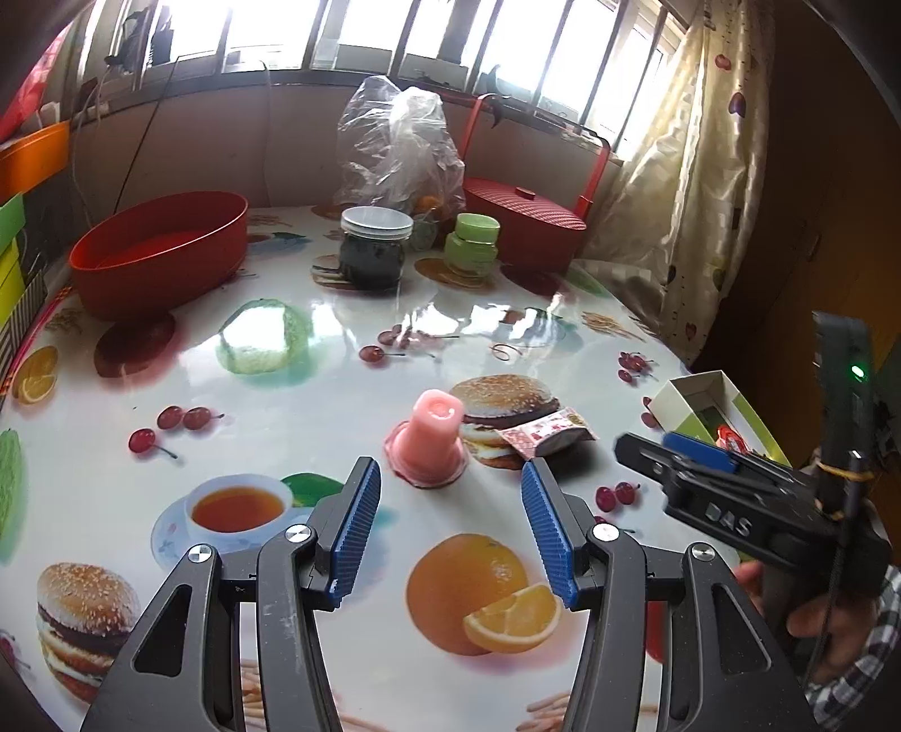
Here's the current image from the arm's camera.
Input: Which side of the image would the red-and-white wrapped snack packet move toward on its way to the red oval tub near (161,254), the left or the right?
Output: Left.
Input: The pink jelly cup stays where it is. Does the handle need to be moved left or right to reach it?
Output: Left.
Input: in the picture, is the white lid down or up relative to the pink jelly cup?
Output: Up.
Input: If a person carried the red oval tub near (161,254) to the white lid, would they be moving it farther from the camera or closer to the camera?
Output: Farther.
Input: does moving the handle to the white lid mean bringing it closer to the camera or farther from the camera?
Output: Closer.
Input: The green jar remains still. In the picture, must the pink jelly cup travel down or up to get to it?
Output: Up.
Input: Relative to the white lid, is the red oval tub near (161,254) on the left or the right in the image?
Output: Left.
Input: Seen from the camera, does the pink jelly cup have to move closer or farther to get over to the white lid?
Output: Farther.
